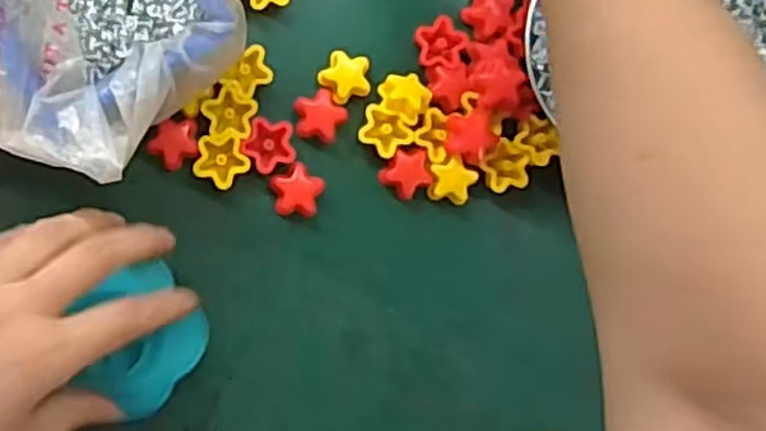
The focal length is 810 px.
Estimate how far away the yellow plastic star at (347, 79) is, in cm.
41.0
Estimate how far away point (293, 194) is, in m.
0.397
